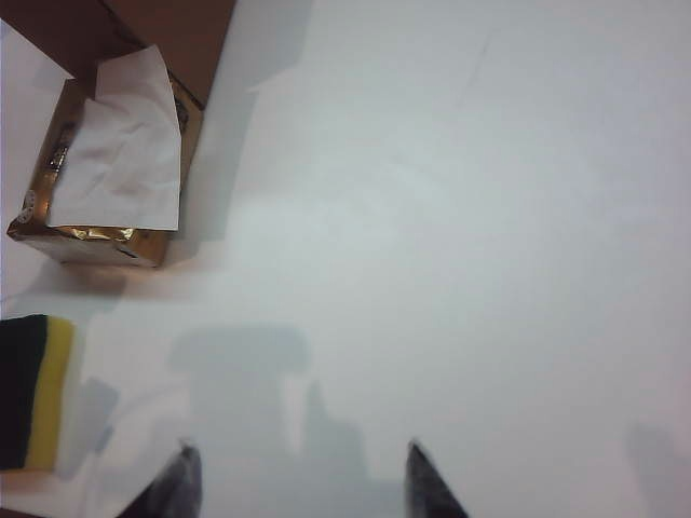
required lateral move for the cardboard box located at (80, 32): Left
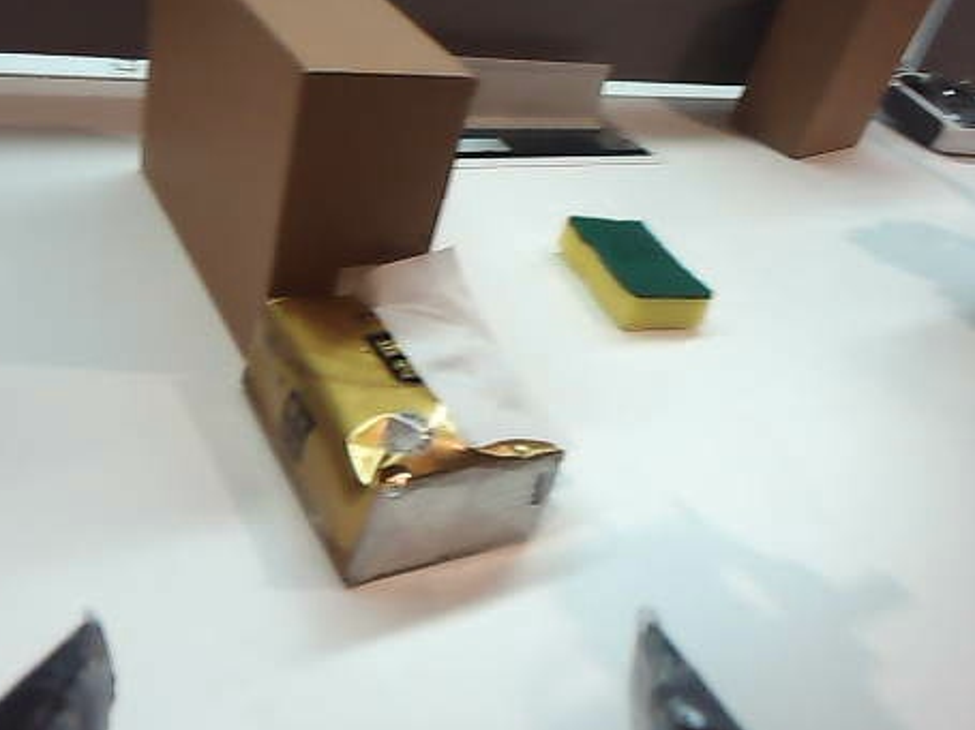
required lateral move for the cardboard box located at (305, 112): Left
